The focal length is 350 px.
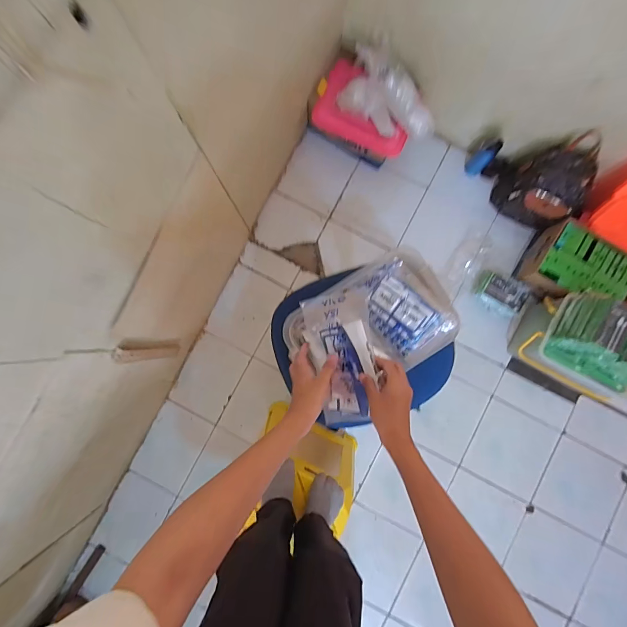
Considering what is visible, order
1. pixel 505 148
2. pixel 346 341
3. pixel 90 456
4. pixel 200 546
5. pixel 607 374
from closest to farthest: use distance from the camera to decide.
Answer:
1. pixel 200 546
2. pixel 346 341
3. pixel 90 456
4. pixel 607 374
5. pixel 505 148

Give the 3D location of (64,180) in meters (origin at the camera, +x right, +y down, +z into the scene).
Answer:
(-0.353, -0.188, 0.491)

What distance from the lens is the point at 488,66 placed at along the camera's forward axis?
1.084 meters

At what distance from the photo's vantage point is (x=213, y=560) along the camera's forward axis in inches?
11.53

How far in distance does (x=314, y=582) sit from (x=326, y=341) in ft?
1.127

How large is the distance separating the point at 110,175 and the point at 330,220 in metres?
0.892

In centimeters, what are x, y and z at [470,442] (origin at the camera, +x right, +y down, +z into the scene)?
(57.7, 47.3, 127.4)

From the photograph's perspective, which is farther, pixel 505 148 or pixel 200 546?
pixel 505 148

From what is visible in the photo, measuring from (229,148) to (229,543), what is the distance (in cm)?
92.2

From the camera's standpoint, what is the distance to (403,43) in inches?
43.18

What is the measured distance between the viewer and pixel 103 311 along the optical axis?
70.7 centimetres

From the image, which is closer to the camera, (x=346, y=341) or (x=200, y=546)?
(x=200, y=546)

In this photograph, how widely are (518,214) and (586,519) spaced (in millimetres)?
1119

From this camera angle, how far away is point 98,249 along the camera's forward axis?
2.022ft

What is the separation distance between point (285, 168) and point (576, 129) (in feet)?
3.100

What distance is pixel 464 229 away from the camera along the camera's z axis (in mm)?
1318

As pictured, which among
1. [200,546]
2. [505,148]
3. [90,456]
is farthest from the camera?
[505,148]

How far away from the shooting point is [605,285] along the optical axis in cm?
114.0

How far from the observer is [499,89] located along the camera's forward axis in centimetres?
110.1

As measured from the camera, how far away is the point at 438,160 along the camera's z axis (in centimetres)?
132.9

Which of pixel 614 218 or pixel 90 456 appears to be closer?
pixel 90 456

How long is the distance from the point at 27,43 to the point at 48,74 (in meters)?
0.035

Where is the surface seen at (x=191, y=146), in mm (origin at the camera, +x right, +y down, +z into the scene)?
(-261, -356, 739)
